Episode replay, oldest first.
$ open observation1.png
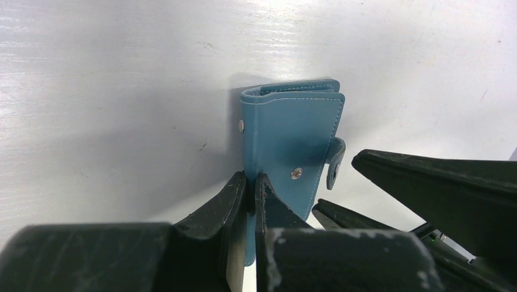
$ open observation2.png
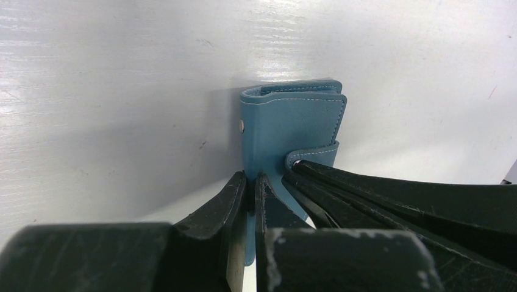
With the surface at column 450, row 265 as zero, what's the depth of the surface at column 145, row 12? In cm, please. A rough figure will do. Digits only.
2
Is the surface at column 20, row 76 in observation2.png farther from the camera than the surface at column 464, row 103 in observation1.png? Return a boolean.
False
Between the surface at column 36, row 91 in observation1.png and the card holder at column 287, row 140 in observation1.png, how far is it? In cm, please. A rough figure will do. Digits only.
11
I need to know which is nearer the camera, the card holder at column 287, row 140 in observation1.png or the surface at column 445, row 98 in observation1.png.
card holder at column 287, row 140 in observation1.png
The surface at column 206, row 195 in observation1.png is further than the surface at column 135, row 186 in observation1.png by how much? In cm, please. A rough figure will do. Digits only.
3
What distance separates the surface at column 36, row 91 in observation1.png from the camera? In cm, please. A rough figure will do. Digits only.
9
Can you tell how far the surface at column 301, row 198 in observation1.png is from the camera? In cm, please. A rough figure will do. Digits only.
19
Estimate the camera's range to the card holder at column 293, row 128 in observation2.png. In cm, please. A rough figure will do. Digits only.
15
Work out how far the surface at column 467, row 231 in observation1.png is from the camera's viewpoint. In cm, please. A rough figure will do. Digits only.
12
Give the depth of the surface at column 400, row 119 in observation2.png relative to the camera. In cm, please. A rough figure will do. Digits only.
23
